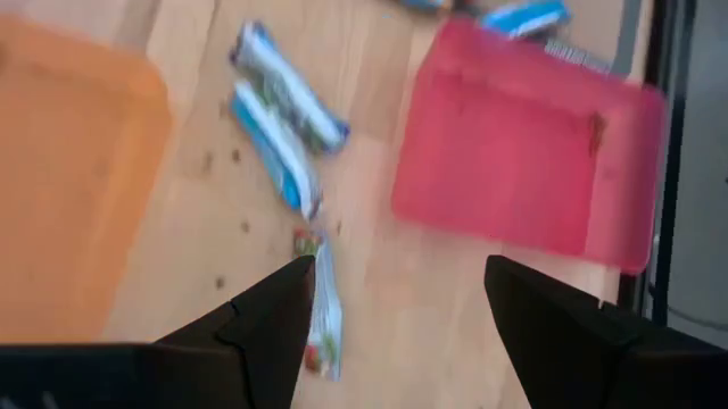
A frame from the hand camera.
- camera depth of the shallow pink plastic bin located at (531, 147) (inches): 16.0
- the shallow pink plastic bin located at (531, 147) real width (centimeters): 25.3
